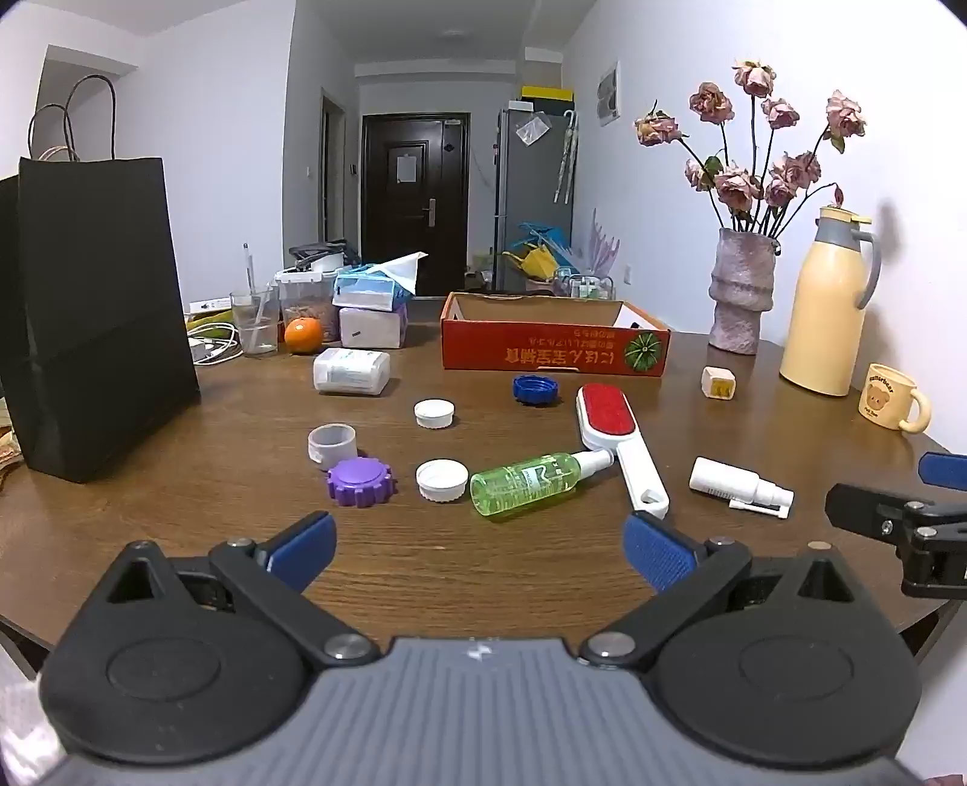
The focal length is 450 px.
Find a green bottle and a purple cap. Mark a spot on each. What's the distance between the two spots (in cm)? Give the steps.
Green bottle: pixel (498, 490), depth ≈ 32.4 cm
Purple cap: pixel (357, 481), depth ≈ 33.8 cm
Offset across the image ≈ 10.9 cm
Depth offset = 33.8 - 32.4 = 1.4 cm
Total distance = √(offset across the image² + depth offset²) = √(10.9² + 1.4²) = 11.0 cm
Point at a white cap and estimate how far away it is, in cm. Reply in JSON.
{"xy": [441, 479], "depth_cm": 35.3}
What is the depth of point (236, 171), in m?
2.378
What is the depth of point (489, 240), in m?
4.805
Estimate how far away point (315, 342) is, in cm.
68.6
